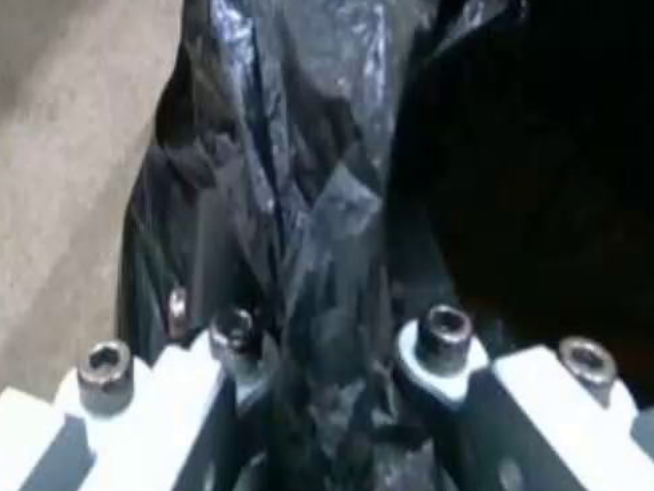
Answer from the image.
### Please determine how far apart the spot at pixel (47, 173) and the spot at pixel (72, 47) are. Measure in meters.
My estimate is 0.161 m.

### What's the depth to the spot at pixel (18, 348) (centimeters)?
I'd say 54.6 cm.

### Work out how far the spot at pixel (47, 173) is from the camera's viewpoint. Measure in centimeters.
64.8 cm.

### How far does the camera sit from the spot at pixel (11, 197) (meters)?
Roughly 0.624 m from the viewpoint.

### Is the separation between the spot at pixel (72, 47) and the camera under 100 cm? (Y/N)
Y

